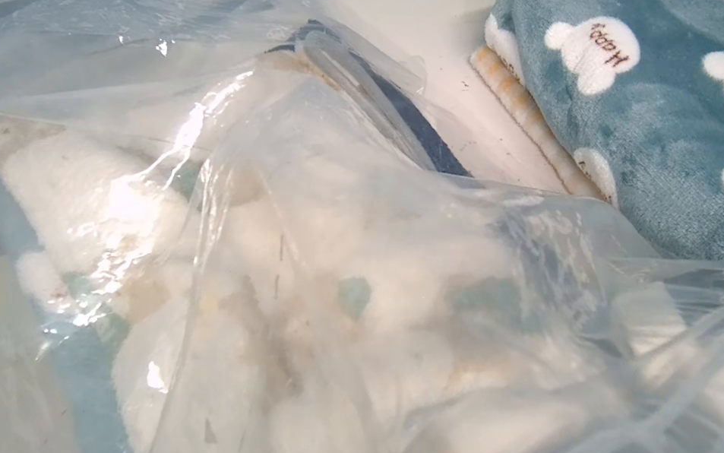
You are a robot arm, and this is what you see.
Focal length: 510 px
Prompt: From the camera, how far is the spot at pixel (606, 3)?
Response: about 0.365 m

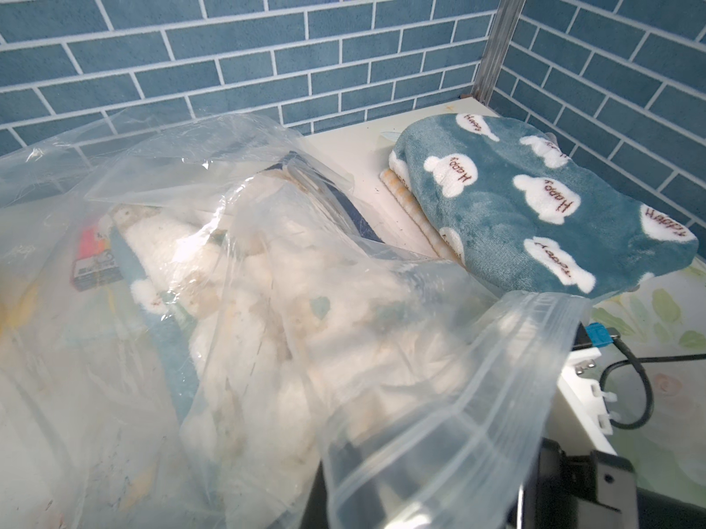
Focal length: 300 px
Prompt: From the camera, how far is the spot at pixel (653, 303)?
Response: about 0.387 m

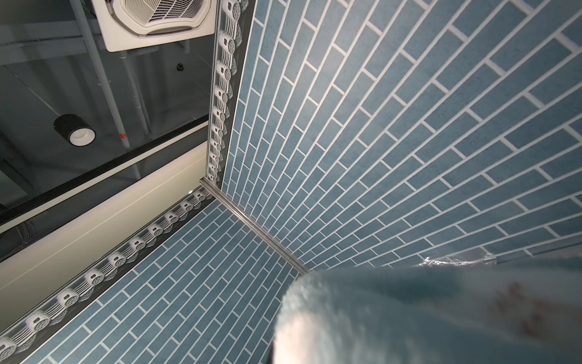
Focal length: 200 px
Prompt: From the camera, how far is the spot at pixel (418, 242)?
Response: about 0.608 m

